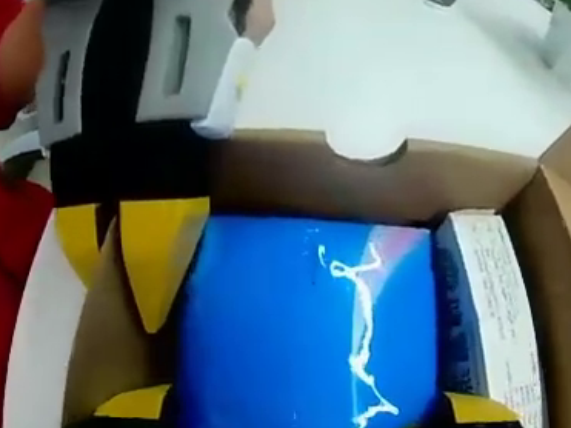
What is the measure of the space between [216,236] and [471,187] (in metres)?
0.100

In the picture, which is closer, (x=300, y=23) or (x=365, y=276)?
(x=365, y=276)

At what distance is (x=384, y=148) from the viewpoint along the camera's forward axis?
0.755 feet

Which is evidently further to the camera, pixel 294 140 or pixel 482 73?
pixel 482 73

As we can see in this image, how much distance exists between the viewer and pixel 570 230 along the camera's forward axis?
84 millimetres

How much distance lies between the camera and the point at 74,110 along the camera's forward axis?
0.082 meters

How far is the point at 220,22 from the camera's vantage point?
0.256 ft

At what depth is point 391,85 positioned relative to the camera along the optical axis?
11.03 inches

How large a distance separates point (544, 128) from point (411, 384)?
0.345 m

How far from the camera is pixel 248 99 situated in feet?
0.862

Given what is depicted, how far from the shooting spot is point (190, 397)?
83 millimetres

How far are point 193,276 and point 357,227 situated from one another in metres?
0.063

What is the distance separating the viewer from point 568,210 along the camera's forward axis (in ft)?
0.299

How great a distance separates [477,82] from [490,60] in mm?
97

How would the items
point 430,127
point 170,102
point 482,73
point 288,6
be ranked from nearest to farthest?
point 170,102 → point 430,127 → point 482,73 → point 288,6

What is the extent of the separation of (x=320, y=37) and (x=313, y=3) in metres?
0.134

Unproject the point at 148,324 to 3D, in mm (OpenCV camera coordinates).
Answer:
(-44, 34, 93)

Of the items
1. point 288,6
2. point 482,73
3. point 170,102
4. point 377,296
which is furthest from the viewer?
point 288,6

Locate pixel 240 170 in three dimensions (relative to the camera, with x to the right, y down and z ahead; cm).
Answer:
(-1.6, -1.6, 11.5)

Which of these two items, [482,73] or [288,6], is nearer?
[482,73]

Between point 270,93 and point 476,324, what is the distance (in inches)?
9.37

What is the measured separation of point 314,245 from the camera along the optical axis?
114mm

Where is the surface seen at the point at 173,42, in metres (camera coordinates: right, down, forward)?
(-0.032, -0.049, 0.079)
